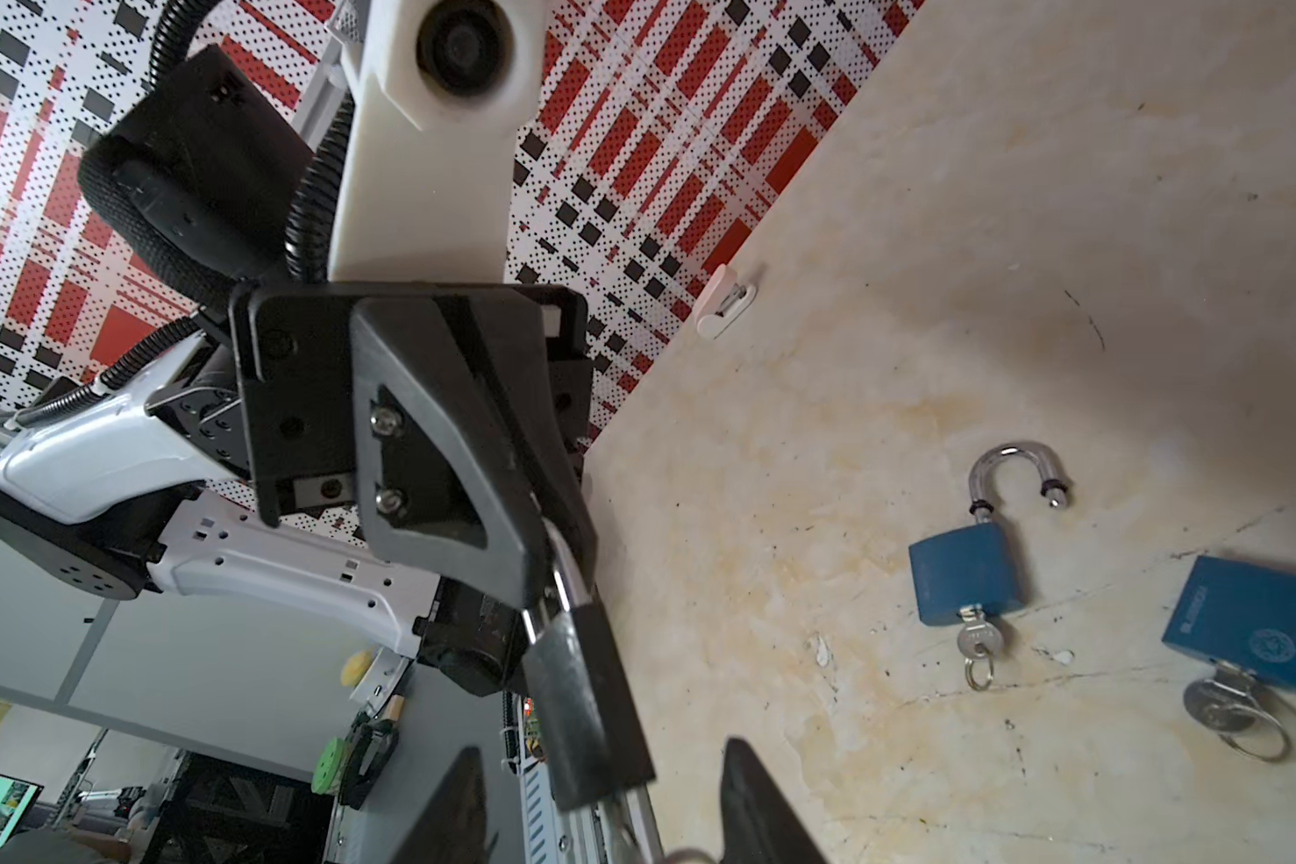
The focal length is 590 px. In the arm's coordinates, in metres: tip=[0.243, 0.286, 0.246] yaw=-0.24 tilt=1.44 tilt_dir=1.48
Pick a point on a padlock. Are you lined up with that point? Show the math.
Padlock: pixel (965, 581)
Where the gripper would land, going straight down: (587, 784)
Offset right in the image ≈ 0.025 m
Offset up in the image ≈ 0.141 m
Image right, in the arm's axes = (cos(yaw), sin(yaw)) = (cos(-0.24), sin(-0.24)) = (0.971, -0.238)
Image up, in the arm's axes = (-sin(yaw), cos(yaw)) = (0.238, 0.971)
Move = offset right · image right + offset up · image up = 0.025 · (0.971, -0.238) + 0.141 · (0.238, 0.971) = (0.058, 0.131) m
Goal = tip + move = (0.243, 0.286) + (0.058, 0.131) = (0.301, 0.417) m
Distance to move = √(0.058² + 0.131²) = 0.143 m
Lined up (within 0.02 m)? 0.143 ≥ 0.02, so no
